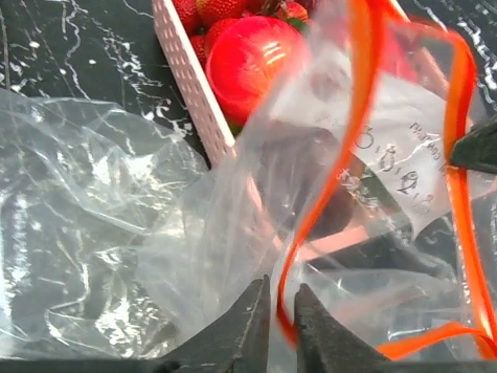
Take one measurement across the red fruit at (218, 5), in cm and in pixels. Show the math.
Actual span ≈ 3.9 cm
Opposite edges: (197, 5), (245, 5)
Span in the image = 245 - 197 = 48 px
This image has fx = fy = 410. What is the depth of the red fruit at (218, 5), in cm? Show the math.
Depth = focal length · actual span / span in the image = 410 · 3.9 / 48 = 33.3 cm
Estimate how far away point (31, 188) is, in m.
0.308
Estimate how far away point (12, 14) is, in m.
0.359
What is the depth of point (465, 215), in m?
0.204
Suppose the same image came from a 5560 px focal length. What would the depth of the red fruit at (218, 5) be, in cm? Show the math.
Depth = focal length · actual span / span in the image = 5560 · 3.9 / 48 = 451.8 cm
